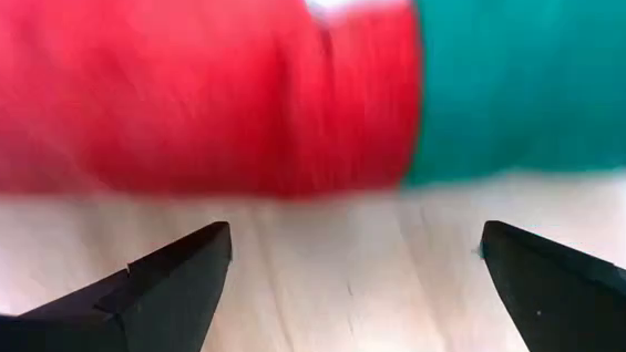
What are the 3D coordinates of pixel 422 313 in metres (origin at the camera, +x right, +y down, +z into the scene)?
(0.047, 0.059, 0.151)

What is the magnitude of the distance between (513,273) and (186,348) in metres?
0.081

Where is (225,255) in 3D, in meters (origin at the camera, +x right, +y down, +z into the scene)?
(-0.024, 0.022, 0.101)

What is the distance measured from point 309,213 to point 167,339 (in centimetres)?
8.3

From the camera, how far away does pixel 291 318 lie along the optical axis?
14.6cm

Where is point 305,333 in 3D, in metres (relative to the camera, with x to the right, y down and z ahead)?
(-0.003, 0.064, 0.146)

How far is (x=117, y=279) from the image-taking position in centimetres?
6.8

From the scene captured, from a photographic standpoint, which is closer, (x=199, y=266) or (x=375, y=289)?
(x=199, y=266)

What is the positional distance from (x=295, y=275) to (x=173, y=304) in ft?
0.255

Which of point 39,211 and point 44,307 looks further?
point 39,211

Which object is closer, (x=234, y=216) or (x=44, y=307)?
(x=44, y=307)

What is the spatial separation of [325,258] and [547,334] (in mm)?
86

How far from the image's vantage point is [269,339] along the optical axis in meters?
0.145

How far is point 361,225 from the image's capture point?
0.151 meters

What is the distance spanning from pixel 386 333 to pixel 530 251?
8.4 cm

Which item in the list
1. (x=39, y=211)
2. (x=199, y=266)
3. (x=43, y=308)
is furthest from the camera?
(x=39, y=211)

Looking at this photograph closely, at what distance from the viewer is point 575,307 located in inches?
2.74

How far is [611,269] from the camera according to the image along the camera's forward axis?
7.2cm

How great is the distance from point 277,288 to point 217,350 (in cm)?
3.3

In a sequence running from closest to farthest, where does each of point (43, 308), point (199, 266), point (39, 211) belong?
point (43, 308) → point (199, 266) → point (39, 211)

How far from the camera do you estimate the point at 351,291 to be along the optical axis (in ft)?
0.489

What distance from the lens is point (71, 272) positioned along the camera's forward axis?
0.140 meters

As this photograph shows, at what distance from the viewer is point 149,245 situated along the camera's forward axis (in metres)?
0.143
